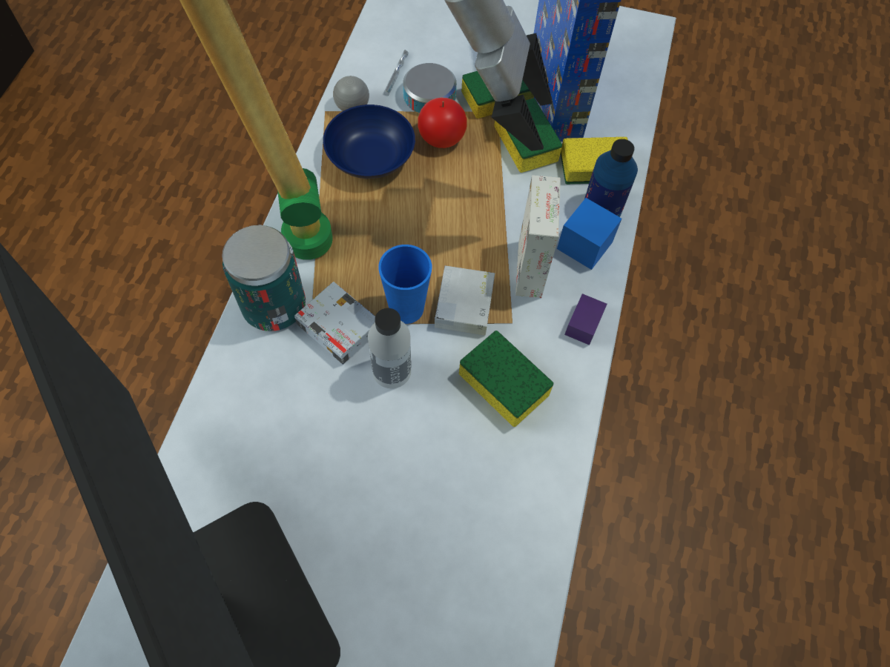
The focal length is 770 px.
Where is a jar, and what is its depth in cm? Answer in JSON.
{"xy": [263, 277], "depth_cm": 93.5}
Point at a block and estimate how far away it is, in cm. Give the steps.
Pixel: (585, 319)
Opposite edges: (576, 339), (594, 299)
Apparent size = √((594 - 576)² + (339 - 299)²) = 44 px
Actual size ≈ 6.1 cm
Depth = focal length · actual size / apparent size = 770 · 6.1 / 44 = 106.8 cm
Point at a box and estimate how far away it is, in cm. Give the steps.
Pixel: (336, 322)
Opposite edges: (318, 343), (355, 300)
Apparent size = √((355 - 318)² + (343 - 300)²) = 57 px
Actual size ≈ 7.7 cm
Depth = focal length · actual size / apparent size = 770 · 7.7 / 57 = 104.0 cm
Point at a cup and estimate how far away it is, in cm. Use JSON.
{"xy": [406, 274], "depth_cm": 103.8}
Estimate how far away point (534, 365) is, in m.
0.995
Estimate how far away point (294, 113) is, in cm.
207.9
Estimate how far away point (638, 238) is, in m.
1.926
